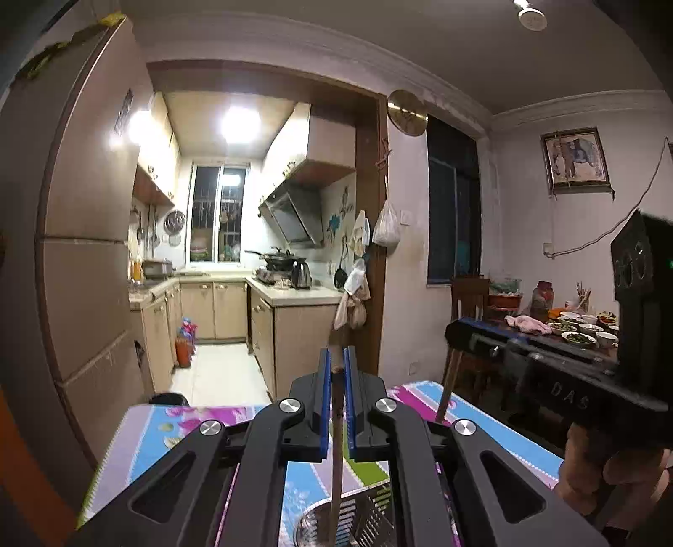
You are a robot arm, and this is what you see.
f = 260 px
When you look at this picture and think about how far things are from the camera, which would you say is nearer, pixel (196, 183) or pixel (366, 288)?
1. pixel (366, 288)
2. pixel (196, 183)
1.
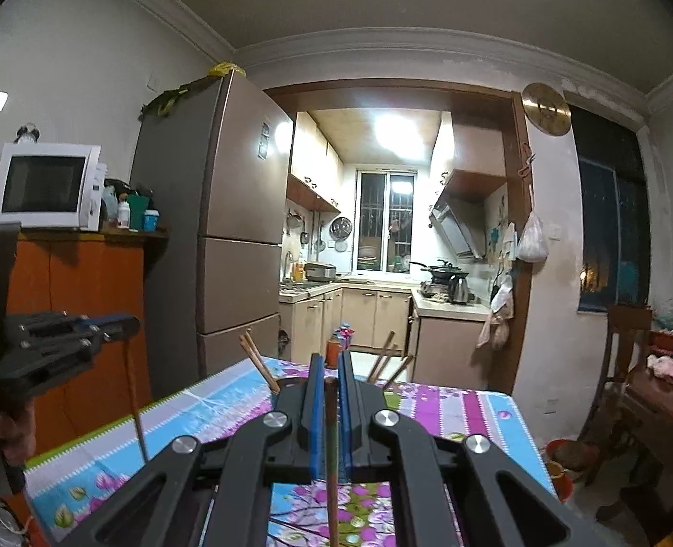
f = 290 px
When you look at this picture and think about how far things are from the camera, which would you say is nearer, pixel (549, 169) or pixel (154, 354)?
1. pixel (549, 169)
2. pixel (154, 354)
2.
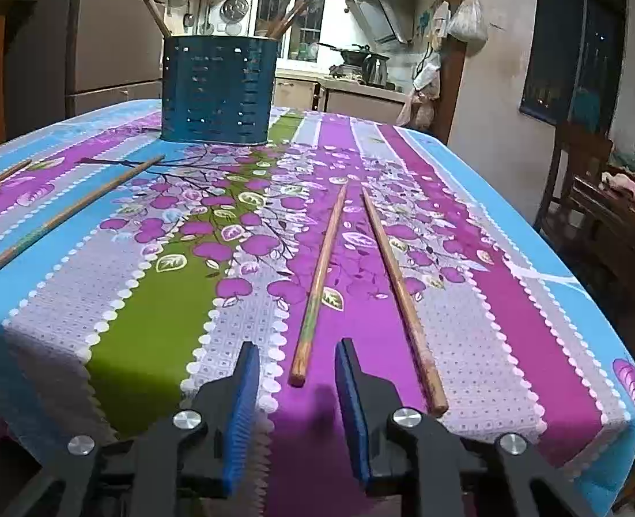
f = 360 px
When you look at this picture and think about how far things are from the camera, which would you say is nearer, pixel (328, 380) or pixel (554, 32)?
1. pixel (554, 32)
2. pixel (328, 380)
2.
